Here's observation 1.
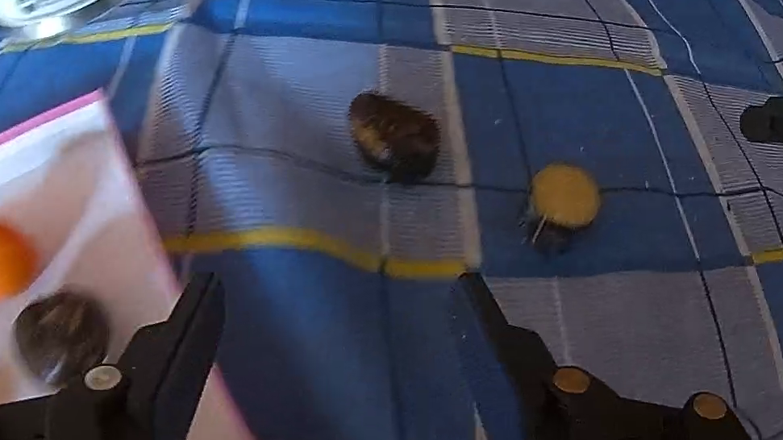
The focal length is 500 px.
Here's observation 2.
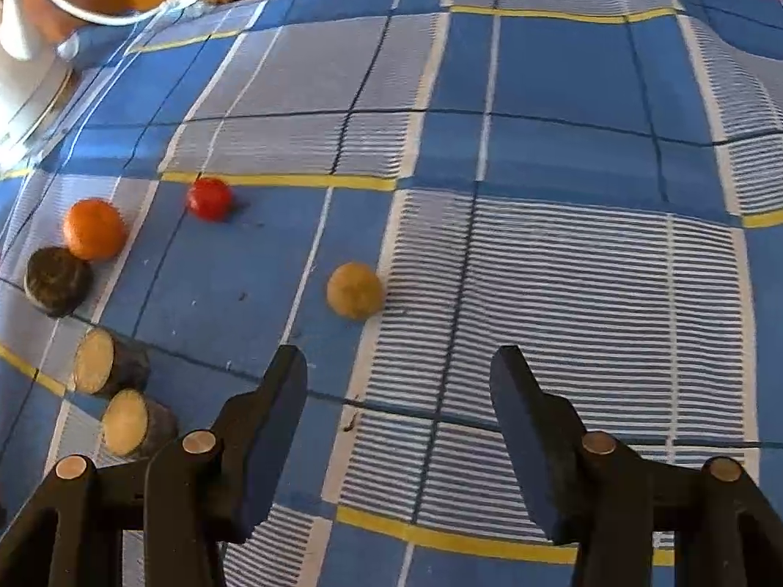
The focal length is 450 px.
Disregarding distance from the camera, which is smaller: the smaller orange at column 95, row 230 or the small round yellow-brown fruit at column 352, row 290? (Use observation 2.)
the small round yellow-brown fruit
